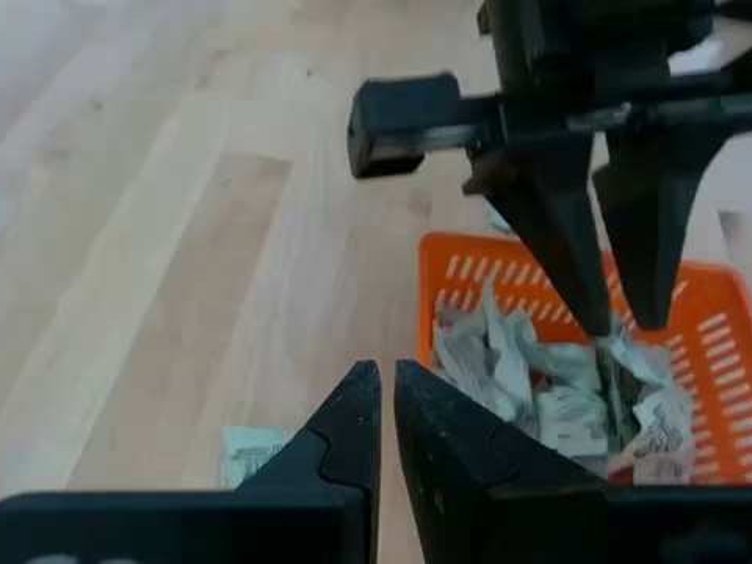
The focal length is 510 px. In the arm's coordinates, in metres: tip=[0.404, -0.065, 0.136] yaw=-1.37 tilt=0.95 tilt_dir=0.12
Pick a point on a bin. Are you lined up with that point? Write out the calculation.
Bin: pixel (459, 270)
Where the gripper would land if lowered straight down: (327, 504)
Error right in the image ≈ 0.060 m
Error up in the image ≈ 0.101 m
Image right, in the arm's axes = (cos(yaw), sin(yaw)) = (cos(-1.37), sin(-1.37)) = (0.199, -0.980)
Image up, in the arm's axes = (-sin(yaw), cos(yaw)) = (0.980, 0.199)
Move = error right × image right + error up × image up = 0.060 × (0.199, -0.980) + 0.101 × (0.980, 0.199) = (0.111, -0.039) m
Goal = tip + move = (0.404, -0.065) + (0.111, -0.039) = (0.515, -0.104) m
Length of the move = √(0.111² + (-0.039)²) = 0.118 m
Lined up (within 0.02 m)? 0.118 ≥ 0.02, so no
